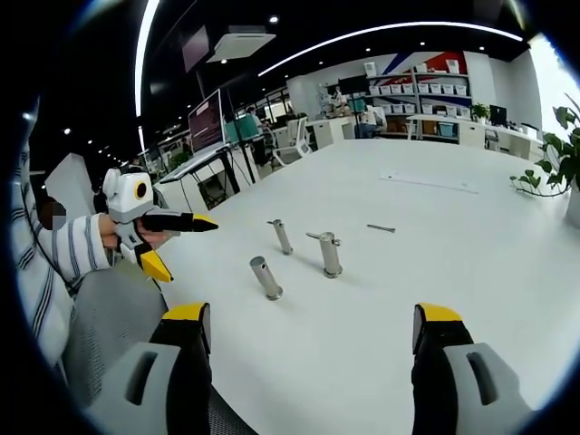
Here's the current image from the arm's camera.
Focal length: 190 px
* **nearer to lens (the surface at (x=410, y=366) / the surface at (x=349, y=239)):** The surface at (x=410, y=366).
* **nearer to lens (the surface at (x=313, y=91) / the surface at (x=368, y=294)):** The surface at (x=368, y=294).
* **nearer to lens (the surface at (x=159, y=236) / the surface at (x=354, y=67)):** The surface at (x=159, y=236).
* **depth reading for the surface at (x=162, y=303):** 283 mm.
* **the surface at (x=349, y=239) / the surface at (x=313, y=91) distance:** 6400 mm.
